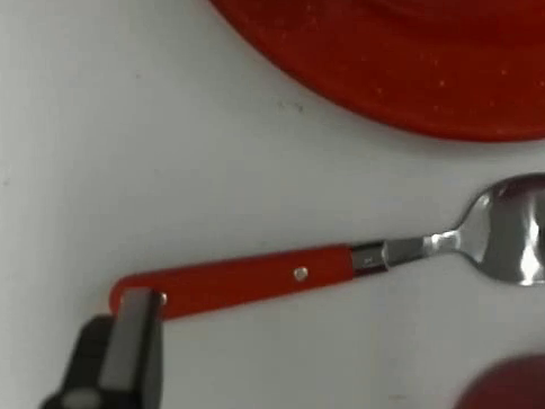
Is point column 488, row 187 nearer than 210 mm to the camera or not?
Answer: No.
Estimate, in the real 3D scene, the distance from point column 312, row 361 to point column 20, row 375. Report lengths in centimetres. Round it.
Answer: 10 cm.
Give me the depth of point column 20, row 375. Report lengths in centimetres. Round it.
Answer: 27 cm.
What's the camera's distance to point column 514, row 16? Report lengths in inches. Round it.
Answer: 12 in.
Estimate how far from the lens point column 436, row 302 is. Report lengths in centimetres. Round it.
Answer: 31 cm.
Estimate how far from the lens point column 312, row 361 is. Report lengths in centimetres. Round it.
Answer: 30 cm.
